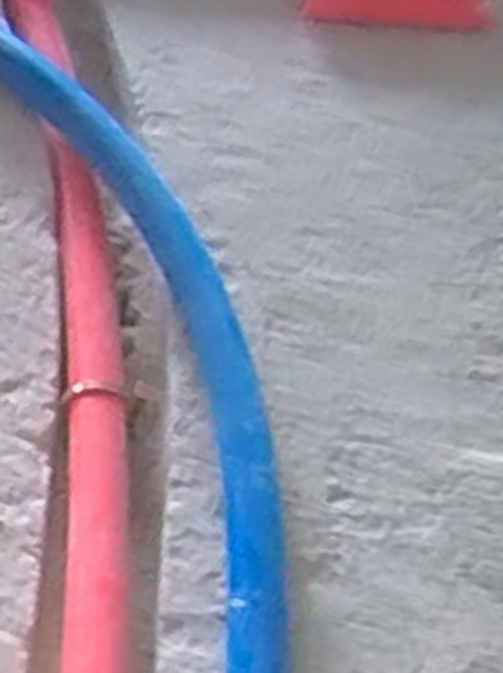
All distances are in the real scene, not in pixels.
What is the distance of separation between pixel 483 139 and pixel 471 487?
168mm

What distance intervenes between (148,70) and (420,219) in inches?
5.42

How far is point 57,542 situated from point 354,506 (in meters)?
0.103

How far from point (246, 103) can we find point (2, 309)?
0.149 metres

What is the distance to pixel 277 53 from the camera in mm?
556

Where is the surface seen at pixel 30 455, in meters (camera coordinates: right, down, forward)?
(-0.078, 0.042, 0.431)

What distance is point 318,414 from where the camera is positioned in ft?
1.485

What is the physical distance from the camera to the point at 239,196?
0.507m

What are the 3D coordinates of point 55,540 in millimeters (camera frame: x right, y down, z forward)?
(-66, 69, 416)

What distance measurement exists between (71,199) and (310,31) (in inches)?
5.63

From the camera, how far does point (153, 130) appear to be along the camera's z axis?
1.719ft

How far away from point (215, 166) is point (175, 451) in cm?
13.6

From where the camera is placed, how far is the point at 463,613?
416 mm

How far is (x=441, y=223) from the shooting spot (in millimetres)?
508

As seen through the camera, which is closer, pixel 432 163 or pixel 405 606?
pixel 405 606

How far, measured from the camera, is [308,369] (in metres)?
0.462

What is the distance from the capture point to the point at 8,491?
423mm

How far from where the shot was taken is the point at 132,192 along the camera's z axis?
48.8cm

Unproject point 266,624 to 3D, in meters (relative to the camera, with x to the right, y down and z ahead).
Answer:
(0.004, 0.089, 0.389)
